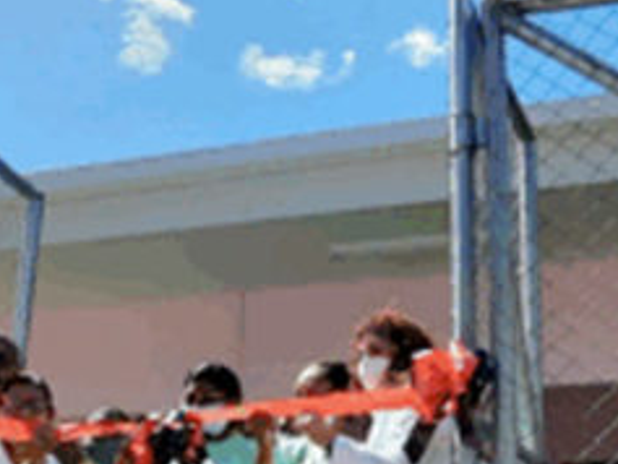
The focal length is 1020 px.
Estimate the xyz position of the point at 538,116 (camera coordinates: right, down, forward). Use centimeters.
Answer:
(134, -67, 592)

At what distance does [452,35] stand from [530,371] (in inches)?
50.9

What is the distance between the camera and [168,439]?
2909 millimetres

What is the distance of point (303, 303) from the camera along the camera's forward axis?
24.9 feet

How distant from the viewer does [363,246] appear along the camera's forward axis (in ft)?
23.2

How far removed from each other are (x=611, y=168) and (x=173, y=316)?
3691mm

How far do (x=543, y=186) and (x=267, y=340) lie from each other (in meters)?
2.56

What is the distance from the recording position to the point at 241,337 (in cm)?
776

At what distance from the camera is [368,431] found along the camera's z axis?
2.99 m

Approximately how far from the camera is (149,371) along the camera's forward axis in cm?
794

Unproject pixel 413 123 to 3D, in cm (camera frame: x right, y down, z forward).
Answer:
(66, -65, 640)

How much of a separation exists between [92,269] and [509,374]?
5.70m

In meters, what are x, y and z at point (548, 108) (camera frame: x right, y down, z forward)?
(1.39, -0.71, 5.90)

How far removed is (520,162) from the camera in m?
3.42

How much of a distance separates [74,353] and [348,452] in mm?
6100

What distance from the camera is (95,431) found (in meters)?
3.35

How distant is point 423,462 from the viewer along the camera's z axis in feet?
8.56
